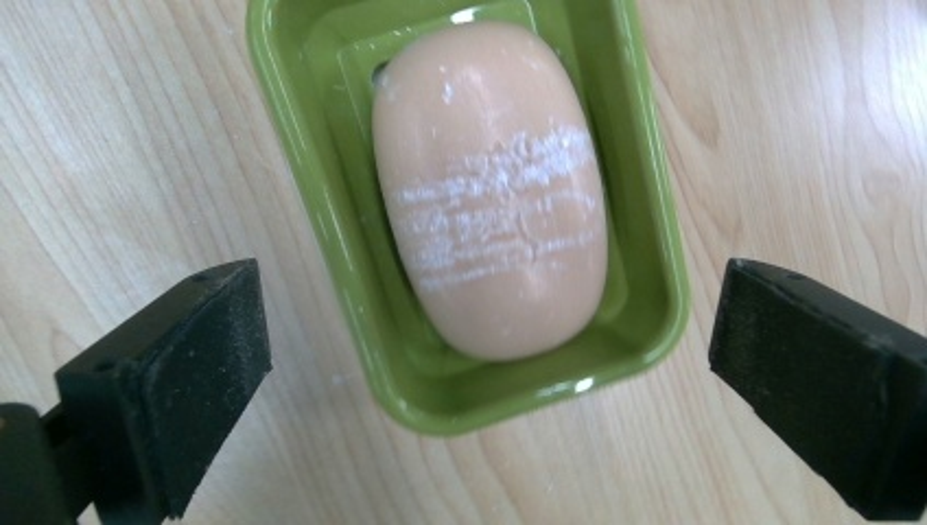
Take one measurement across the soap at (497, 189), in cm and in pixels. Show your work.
Actual size ≈ 5.6 cm
Opposite edges: (387, 217), (597, 164)
Apparent size = sqrt((597 - 387)^2 + (217 - 164)^2) = 217 px
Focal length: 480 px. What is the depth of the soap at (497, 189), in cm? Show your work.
Distance = focal length * actual size / apparent size = 480 * 5.6 / 217 = 12.4 cm
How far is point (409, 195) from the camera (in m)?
0.12
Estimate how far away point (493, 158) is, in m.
0.12
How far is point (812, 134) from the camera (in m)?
0.16
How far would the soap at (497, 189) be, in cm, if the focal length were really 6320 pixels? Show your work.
Distance = focal length * actual size / apparent size = 6320 * 5.6 / 217 = 163.1 cm
